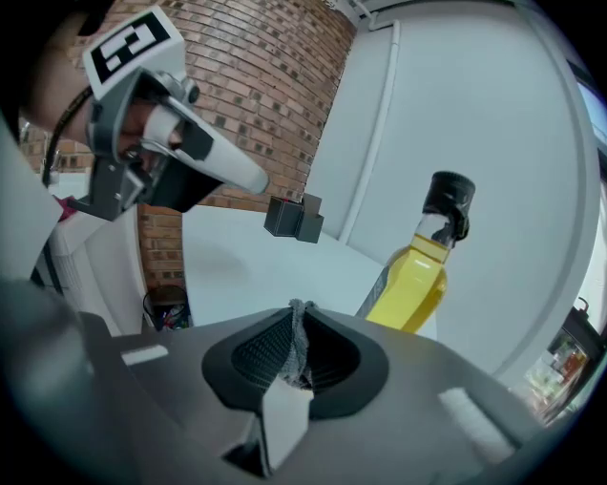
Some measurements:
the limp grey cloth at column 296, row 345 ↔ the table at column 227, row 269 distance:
19 cm
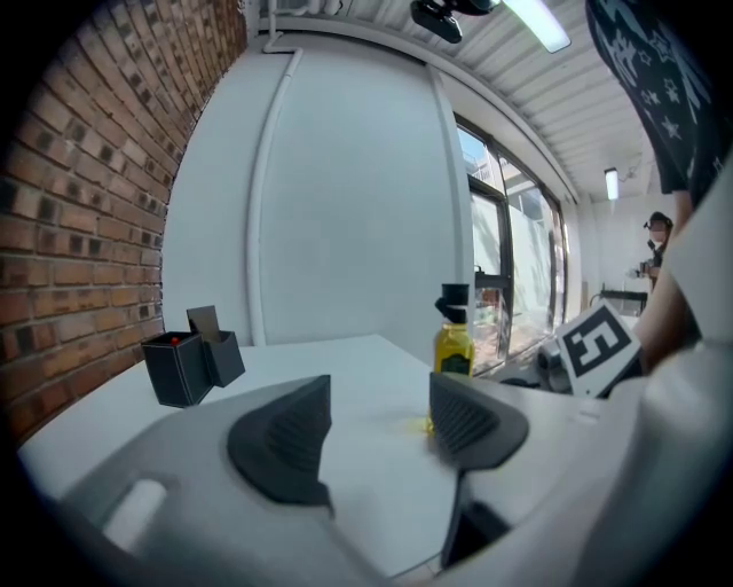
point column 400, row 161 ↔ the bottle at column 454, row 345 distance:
82 cm
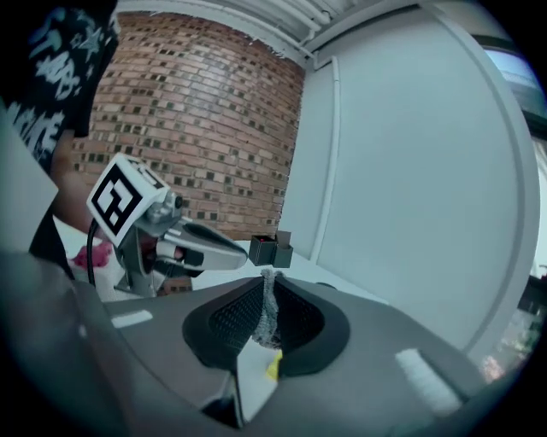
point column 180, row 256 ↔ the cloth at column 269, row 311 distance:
10 cm
